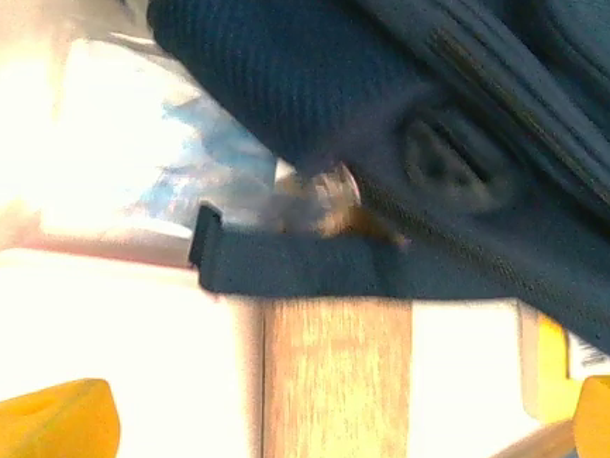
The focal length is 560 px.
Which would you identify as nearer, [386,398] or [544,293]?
[544,293]

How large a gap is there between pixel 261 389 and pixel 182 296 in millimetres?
52

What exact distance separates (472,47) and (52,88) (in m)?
0.16

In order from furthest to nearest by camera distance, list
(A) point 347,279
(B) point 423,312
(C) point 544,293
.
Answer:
(B) point 423,312
(A) point 347,279
(C) point 544,293

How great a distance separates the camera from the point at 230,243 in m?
0.19

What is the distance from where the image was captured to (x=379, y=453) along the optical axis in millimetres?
222

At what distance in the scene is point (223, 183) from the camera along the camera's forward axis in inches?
9.03

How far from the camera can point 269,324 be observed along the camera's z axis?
0.21m

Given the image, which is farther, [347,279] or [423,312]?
[423,312]

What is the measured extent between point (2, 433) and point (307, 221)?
15.2cm

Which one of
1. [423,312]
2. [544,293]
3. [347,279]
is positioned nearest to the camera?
[544,293]

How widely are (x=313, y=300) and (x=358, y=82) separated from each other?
0.09 m

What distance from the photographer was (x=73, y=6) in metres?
0.21

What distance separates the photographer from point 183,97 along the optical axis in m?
0.22

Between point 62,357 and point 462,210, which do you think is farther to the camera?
point 62,357

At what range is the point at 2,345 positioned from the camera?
201 millimetres

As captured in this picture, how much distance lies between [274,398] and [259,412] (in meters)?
0.04

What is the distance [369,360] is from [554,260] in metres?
0.09

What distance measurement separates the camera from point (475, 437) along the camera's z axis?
0.890ft

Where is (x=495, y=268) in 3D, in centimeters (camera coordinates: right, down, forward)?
(5.2, 1.1, 14.9)

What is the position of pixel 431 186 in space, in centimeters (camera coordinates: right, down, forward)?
(3.6, -1.2, 15.4)

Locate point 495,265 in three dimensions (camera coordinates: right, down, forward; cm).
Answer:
(5.2, 1.0, 14.8)

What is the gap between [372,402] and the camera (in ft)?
0.71
